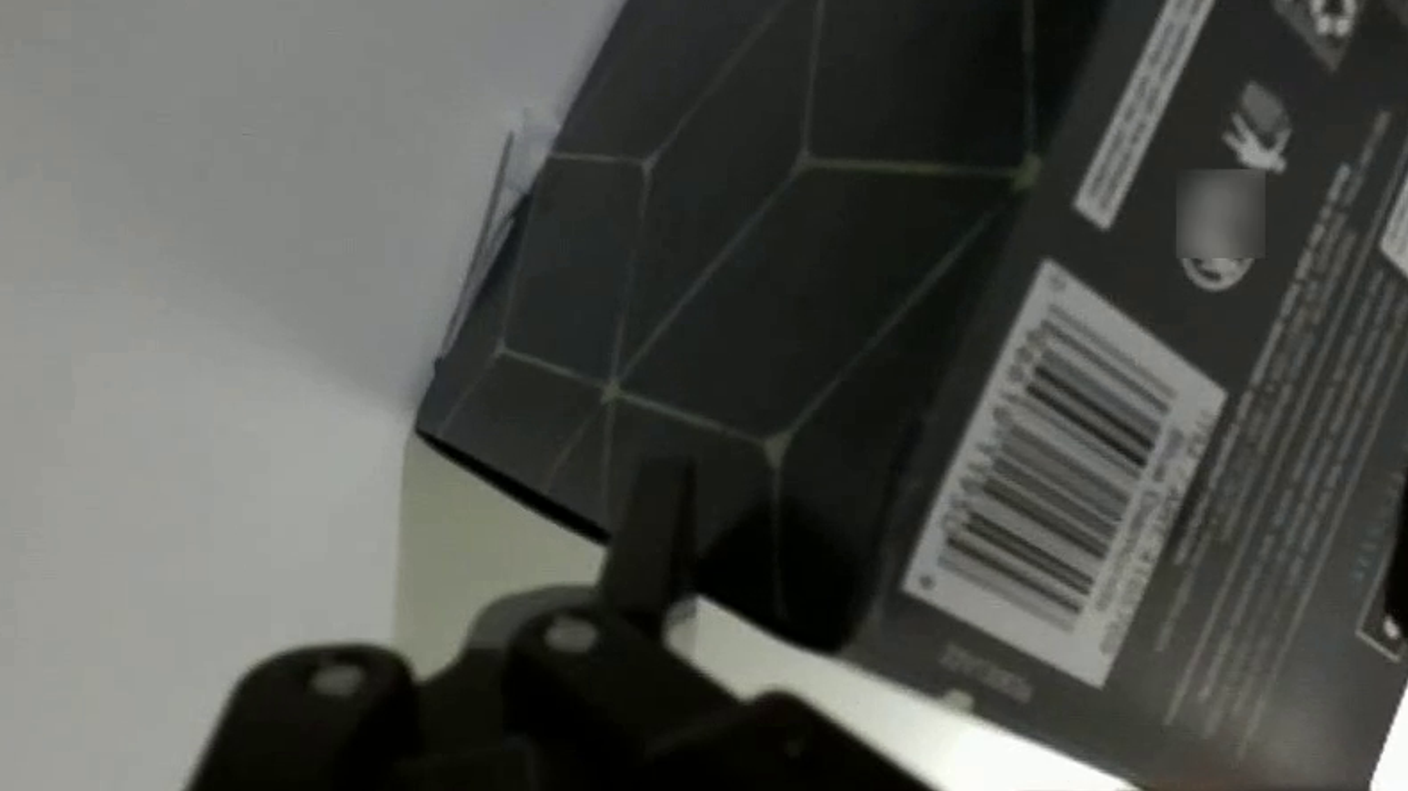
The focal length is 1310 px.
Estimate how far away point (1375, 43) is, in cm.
17.6
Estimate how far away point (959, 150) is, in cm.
15.8
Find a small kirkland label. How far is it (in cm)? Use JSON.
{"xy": [1168, 48], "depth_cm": 15.5}
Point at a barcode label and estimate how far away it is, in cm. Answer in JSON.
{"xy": [1089, 432], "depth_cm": 15.9}
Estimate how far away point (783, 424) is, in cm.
16.2
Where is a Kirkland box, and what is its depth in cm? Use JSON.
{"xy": [1048, 221], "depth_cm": 14.9}
